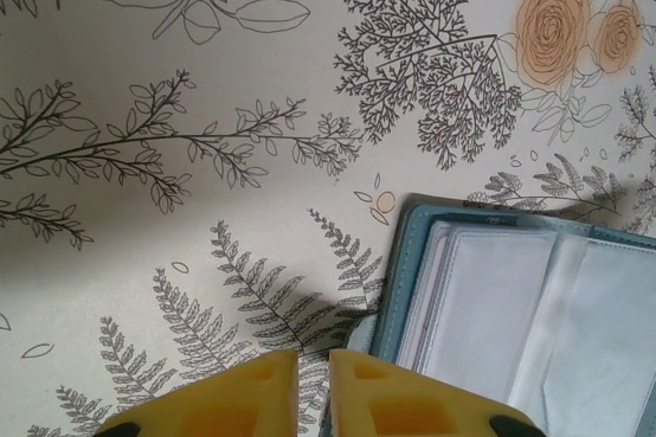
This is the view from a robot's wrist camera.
Sideways, where's the open card holder at (515, 325) compared to the fingertips?
3.3 inches right
